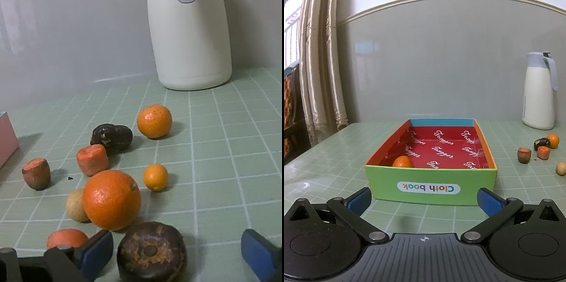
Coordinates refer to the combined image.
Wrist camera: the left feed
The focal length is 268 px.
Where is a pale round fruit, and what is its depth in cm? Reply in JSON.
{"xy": [77, 205], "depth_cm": 18.4}
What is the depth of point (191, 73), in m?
0.385
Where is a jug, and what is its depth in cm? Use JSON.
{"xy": [188, 14], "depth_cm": 33.0}
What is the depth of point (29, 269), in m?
0.079
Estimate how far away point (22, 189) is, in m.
0.248
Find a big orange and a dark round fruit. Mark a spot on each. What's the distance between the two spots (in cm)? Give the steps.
Big orange: pixel (111, 199), depth ≈ 16.3 cm
Dark round fruit: pixel (151, 263), depth ≈ 13.1 cm
Offset in the image plane ≈ 4.1 cm
Depth offset = 16.3 − 13.1 = 3.2 cm
Straight-line distance = √(offset in the image plane² + depth offset²) = √(4.1² + 3.2²) = 5.2 cm
